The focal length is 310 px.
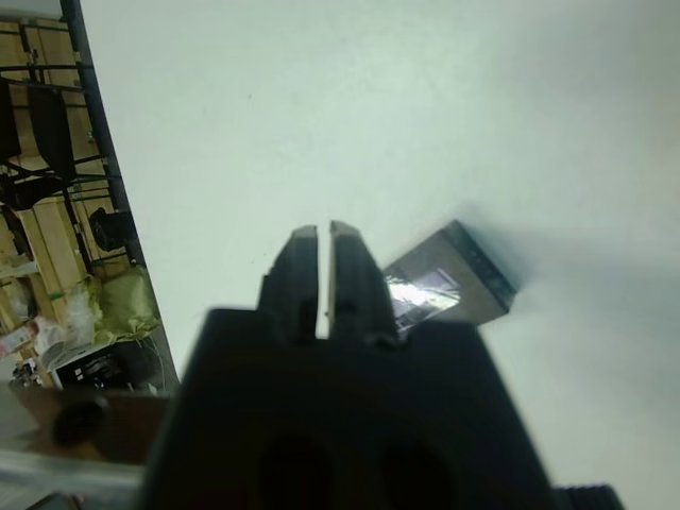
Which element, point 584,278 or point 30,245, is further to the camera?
point 30,245

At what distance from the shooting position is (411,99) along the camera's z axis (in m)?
0.176

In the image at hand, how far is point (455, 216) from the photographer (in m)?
0.181

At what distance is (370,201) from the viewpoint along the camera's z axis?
0.212 metres

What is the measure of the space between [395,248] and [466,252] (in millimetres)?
52

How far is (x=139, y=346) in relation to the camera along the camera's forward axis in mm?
3065

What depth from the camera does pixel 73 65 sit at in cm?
184.7

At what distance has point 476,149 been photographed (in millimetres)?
164

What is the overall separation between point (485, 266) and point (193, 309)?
37.7 cm

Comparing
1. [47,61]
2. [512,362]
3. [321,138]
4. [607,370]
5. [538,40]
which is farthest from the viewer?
[47,61]

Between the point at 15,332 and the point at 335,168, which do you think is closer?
the point at 335,168

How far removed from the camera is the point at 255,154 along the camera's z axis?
0.266m

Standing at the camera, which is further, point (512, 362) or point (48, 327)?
point (48, 327)

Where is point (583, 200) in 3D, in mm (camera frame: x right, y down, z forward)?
(121, -26, 143)

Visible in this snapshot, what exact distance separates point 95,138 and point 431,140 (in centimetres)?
267.2

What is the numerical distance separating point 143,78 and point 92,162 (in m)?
2.345

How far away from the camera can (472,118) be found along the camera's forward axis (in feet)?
0.527

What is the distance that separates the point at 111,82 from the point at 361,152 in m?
0.366

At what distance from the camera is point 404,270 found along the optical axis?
0.182 metres

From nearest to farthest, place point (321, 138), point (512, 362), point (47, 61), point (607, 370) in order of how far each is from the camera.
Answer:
1. point (607, 370)
2. point (512, 362)
3. point (321, 138)
4. point (47, 61)

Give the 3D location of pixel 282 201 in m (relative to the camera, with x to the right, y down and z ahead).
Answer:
(-0.033, -0.046, 0.264)

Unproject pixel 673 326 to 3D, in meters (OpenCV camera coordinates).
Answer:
(0.159, 0.032, 0.136)

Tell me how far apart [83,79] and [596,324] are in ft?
9.092
